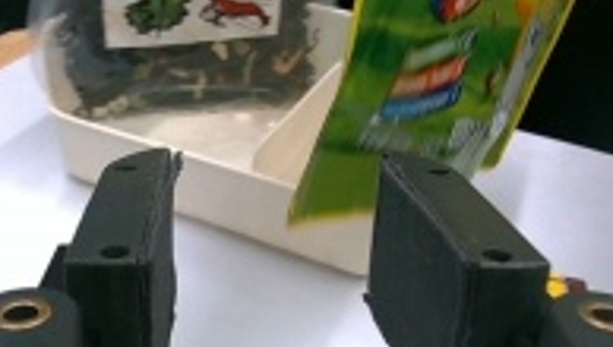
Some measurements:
Point (529, 276) is how far from the camera (centimeters)? No need to be exact. Number only. -> 8
Is point (383, 304) nearer the camera than point (595, 250), or is it the reverse? -> point (383, 304)
I'd like to know the distance between point (390, 130) and point (383, 304). I need it in centimeters. No need to be exact. Number only. -> 12
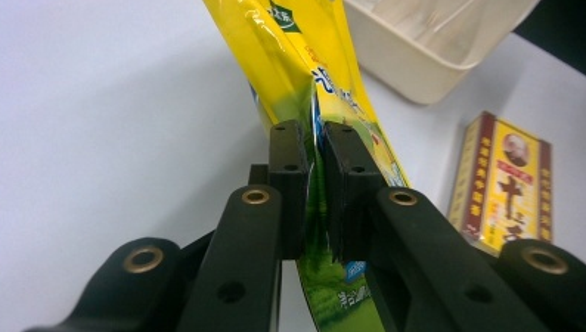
Point (52, 223) is how far from the camera (centimeters)? No need to be exact. Number only. -> 16
Is point (205, 56) nearer the camera than point (481, 313), or is it the reverse? -> point (481, 313)
I'd like to know the distance between point (434, 188) and point (481, 313). I need it in centimeters. No need to be exact. Number only. -> 20
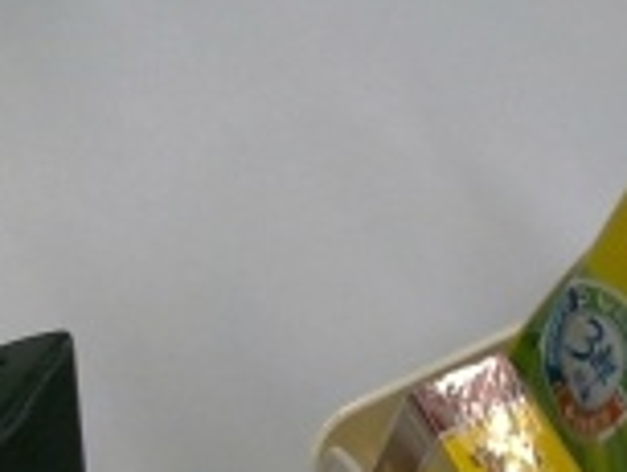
Point (374, 186) is how far from the camera (centimeters)? No need to be exact. Number only. -> 38
Is point (2, 338) nearer the camera than point (579, 408), or is it the reverse? -> point (579, 408)
I'd like to know the distance between point (387, 121) and point (579, 408). I need it in centimeters. No need to be exact. Number only. -> 20
